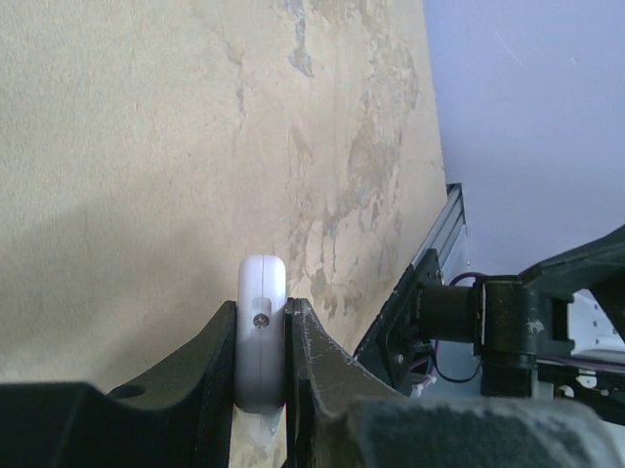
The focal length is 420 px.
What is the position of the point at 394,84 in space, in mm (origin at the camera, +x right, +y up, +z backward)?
(90, 166, -470)

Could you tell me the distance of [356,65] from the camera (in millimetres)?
389

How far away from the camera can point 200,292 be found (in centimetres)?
21.8

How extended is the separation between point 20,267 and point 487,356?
39.3cm

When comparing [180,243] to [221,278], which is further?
[221,278]

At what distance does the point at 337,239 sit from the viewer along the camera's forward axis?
13.79 inches

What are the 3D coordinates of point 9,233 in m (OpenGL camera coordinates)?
(-0.106, 0.000, -0.140)

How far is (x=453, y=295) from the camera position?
17.82 inches

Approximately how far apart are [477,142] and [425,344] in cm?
34.7

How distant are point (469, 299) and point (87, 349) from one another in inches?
14.69

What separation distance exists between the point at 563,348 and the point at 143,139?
41.9 centimetres

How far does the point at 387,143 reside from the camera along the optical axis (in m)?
0.45

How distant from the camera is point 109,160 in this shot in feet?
0.57

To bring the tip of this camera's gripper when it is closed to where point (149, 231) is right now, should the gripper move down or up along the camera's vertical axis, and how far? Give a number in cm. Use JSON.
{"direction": "up", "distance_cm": 2.7}

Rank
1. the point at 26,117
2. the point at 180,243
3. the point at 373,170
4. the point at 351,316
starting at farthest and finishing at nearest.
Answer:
1. the point at 373,170
2. the point at 351,316
3. the point at 180,243
4. the point at 26,117

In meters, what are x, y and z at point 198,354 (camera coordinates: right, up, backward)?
(-0.026, -0.027, -0.093)

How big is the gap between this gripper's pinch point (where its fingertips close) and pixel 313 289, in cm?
17.2

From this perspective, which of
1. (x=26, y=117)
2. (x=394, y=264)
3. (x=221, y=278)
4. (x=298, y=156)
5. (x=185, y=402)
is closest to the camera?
(x=185, y=402)

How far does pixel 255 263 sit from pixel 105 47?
11.7 centimetres

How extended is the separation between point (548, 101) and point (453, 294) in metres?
0.34

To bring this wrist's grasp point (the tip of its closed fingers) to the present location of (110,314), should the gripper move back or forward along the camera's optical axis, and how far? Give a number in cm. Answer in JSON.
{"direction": "forward", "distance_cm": 2.6}

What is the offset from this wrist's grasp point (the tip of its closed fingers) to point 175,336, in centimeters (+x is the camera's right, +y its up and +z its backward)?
(-5.2, -2.5, -5.6)

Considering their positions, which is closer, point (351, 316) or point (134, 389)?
point (134, 389)

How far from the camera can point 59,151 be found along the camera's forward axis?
15.6 centimetres

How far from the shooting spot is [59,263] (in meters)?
0.15

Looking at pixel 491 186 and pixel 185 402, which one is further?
pixel 491 186

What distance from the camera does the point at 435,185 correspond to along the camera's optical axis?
1.991 feet
